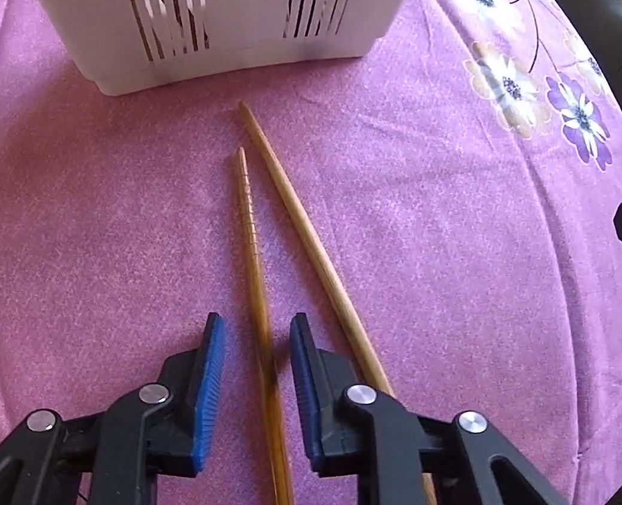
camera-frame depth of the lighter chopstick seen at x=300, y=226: 14 centimetres.
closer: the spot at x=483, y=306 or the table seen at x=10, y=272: The table seen at x=10, y=272.
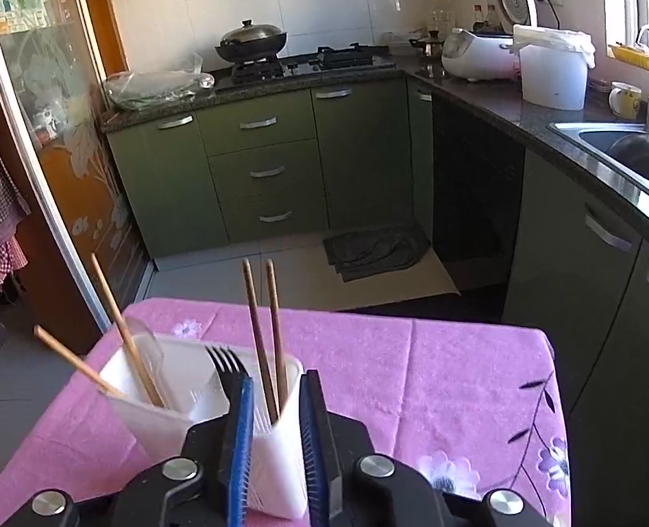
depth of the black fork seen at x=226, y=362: 29 centimetres.
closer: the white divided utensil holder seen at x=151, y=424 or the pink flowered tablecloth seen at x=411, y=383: The white divided utensil holder.
